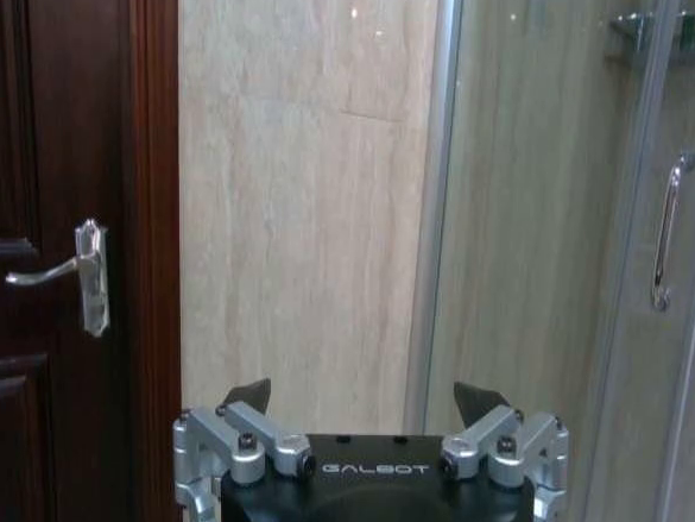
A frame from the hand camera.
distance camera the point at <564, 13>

61.7 cm

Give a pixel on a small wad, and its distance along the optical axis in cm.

not visible

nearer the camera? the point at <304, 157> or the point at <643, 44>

the point at <643, 44>

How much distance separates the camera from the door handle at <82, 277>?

61.8 cm

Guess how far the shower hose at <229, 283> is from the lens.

not visible

